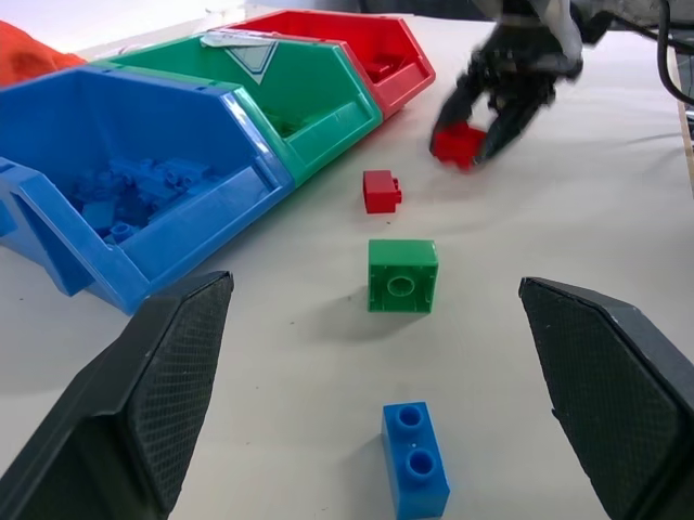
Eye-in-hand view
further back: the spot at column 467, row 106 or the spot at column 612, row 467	The spot at column 467, row 106
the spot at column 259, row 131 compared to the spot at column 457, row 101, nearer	The spot at column 259, row 131
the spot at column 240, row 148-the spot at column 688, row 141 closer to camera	The spot at column 240, row 148
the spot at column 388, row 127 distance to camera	388 millimeters
